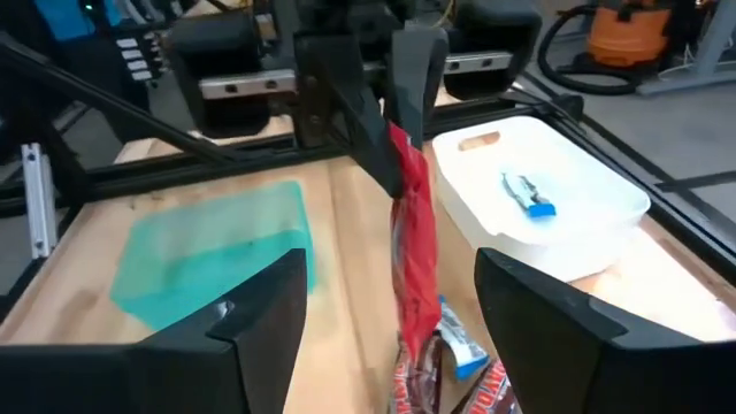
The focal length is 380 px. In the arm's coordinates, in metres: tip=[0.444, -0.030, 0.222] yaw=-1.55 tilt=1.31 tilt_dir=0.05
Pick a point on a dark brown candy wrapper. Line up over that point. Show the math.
Dark brown candy wrapper: at (415, 395)
Spot straight below the gripper: below the image
Gap right in the image ≈ 0.002 m
Gap up in the image ≈ 0.065 m
Image right, in the arm's axes = (cos(yaw), sin(yaw)) = (cos(-1.55), sin(-1.55)) = (0.021, -1.000)
Image up, in the arm's axes = (-sin(yaw), cos(yaw)) = (1.000, 0.021)
Move = gap right × image right + gap up × image up = 0.002 × (0.021, -1.000) + 0.065 × (1.000, 0.021) = (0.065, -0.001) m
Target = tip + move = (0.444, -0.030) + (0.065, -0.001) = (0.509, -0.031) m
Length of the move = √(0.065² + (-0.001)²) = 0.065 m
Lined up already (within 0.02 m)? 0.065 ≥ 0.02, so no
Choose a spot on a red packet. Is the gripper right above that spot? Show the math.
Red packet: at (412, 214)
Spot straight below the gripper: below the image
Gap right in the image ≈ 0.006 m
Gap up in the image ≈ 0.043 m
Image right, in the arm's axes = (cos(yaw), sin(yaw)) = (cos(-1.55), sin(-1.55)) = (0.021, -1.000)
Image up, in the arm's axes = (-sin(yaw), cos(yaw)) = (1.000, 0.021)
Move = gap right × image right + gap up × image up = 0.006 × (0.021, -1.000) + 0.043 × (1.000, 0.021) = (0.043, -0.005) m
Target = tip + move = (0.444, -0.030) + (0.043, -0.005) = (0.487, -0.035) m
Length of the move = √(0.043² + (-0.005)²) = 0.043 m
Lined up (within 0.02 m)? 0.043 ≥ 0.02, so no
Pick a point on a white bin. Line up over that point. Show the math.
White bin: at (570, 245)
Spot straight below the gripper: below the image
Gap right in the image ≈ 0.146 m
Gap up in the image ≈ 0.160 m
Image right, in the arm's axes = (cos(yaw), sin(yaw)) = (cos(-1.55), sin(-1.55)) = (0.021, -1.000)
Image up, in the arm's axes = (-sin(yaw), cos(yaw)) = (1.000, 0.021)
Move = gap right × image right + gap up × image up = 0.146 × (0.021, -1.000) + 0.160 × (1.000, 0.021) = (0.163, -0.143) m
Target = tip + move = (0.444, -0.030) + (0.163, -0.143) = (0.607, -0.173) m
Length of the move = √(0.163² + (-0.143)²) = 0.217 m
Lined up already (within 0.02 m)? 0.217 ≥ 0.02, so no
